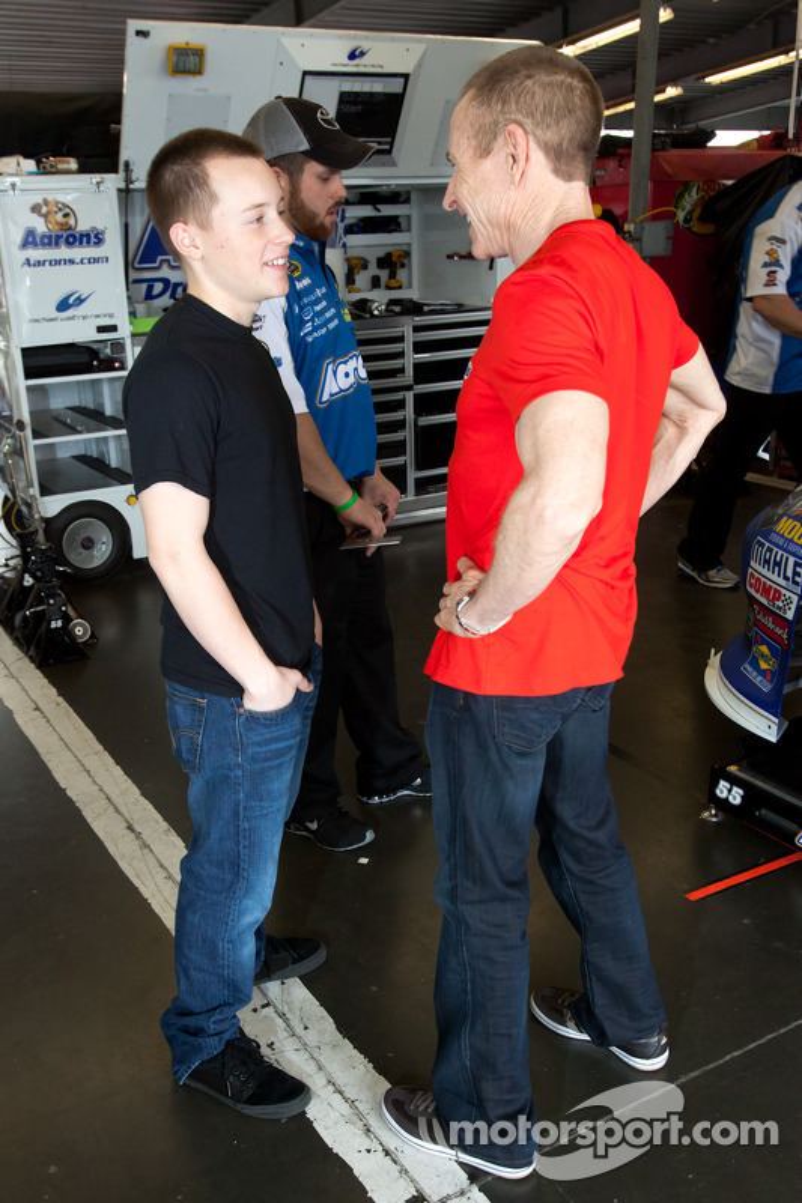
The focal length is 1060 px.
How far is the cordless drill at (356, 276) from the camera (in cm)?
658.6
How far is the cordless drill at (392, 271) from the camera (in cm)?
669.5
